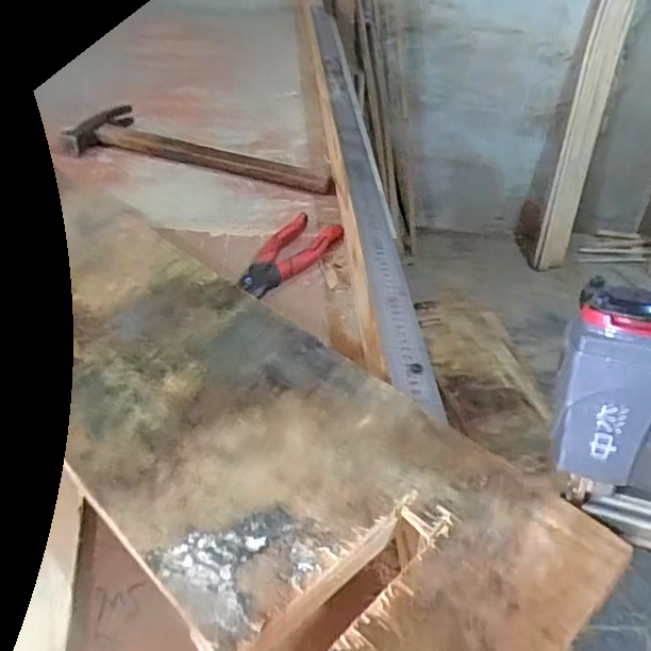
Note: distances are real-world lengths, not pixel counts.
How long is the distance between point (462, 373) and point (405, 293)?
104.9cm

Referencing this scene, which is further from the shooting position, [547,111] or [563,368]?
[547,111]

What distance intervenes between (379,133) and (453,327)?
2.565 ft

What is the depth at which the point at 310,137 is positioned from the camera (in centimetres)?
96.9

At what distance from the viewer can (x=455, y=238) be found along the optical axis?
2272 millimetres

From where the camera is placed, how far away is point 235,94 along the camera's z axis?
3.869ft

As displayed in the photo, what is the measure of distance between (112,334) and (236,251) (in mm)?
237

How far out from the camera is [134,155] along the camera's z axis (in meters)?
0.881

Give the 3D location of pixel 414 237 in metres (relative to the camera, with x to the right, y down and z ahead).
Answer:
(0.335, -0.331, 2.252)

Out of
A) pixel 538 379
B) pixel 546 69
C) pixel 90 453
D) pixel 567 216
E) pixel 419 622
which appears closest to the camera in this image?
pixel 419 622

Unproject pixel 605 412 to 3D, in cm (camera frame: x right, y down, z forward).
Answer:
(14.9, 4.6, 31.8)

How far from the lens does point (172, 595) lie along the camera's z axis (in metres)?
0.315

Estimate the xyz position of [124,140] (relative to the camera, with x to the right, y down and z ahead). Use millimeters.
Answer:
(-297, -274, 885)

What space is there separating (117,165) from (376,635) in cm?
77.2

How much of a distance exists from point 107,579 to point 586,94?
2043 millimetres

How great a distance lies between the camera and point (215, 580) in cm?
32.1

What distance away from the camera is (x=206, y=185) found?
0.832 m

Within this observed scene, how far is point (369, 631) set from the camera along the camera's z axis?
0.293m

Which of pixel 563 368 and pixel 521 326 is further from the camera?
pixel 521 326

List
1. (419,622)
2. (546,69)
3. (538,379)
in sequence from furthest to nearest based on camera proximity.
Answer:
(546,69)
(538,379)
(419,622)

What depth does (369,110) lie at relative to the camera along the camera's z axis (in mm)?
2058

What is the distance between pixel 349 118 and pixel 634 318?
0.723 meters

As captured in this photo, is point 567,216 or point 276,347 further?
point 567,216
